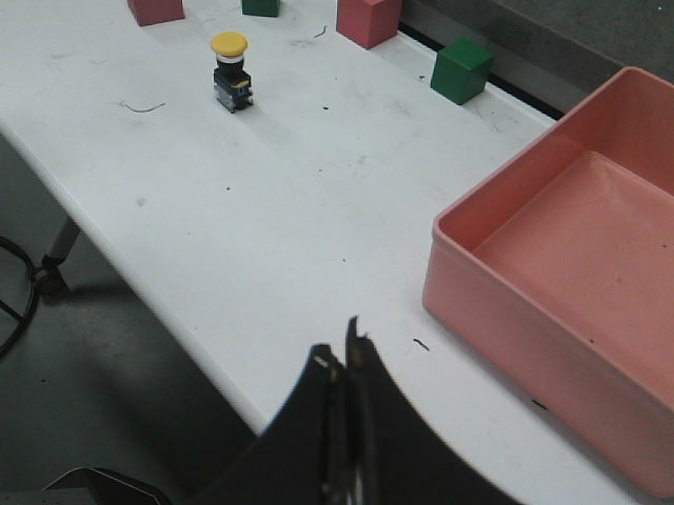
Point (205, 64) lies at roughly 63.5 cm from the camera.
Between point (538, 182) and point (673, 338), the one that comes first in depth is point (673, 338).
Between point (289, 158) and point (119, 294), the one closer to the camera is point (289, 158).
